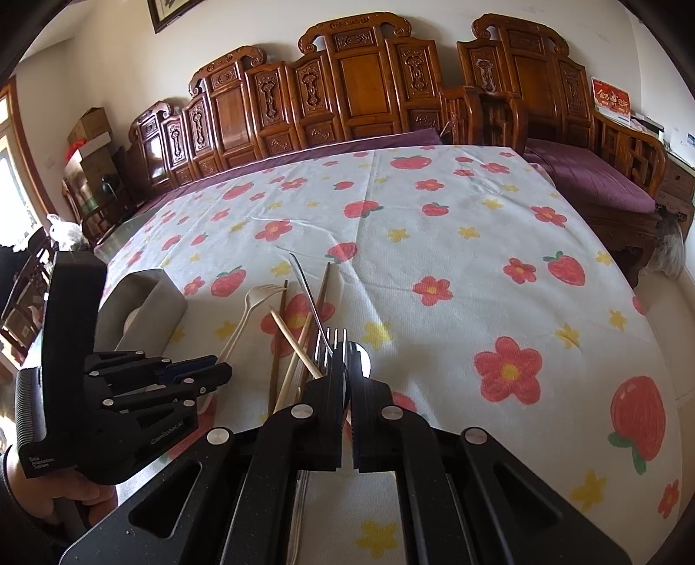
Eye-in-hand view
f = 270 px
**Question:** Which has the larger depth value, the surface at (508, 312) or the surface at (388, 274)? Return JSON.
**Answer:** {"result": "surface at (388, 274)"}

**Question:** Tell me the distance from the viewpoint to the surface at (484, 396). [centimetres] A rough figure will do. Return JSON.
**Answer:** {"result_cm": 15}

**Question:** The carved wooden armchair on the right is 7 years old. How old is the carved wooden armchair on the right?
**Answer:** 7 years old.

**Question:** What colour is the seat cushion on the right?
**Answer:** The seat cushion is purple.

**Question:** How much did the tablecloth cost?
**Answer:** I can't tell the tablecloth's price from the photo.

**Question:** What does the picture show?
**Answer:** Black grippers are over a table with a strawberry-and-flower patterned cloth, where forks, chopsticks and other utensils lie, with carved wooden seats behind it.

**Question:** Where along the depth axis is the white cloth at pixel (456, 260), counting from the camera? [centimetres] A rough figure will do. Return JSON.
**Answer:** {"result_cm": 25}

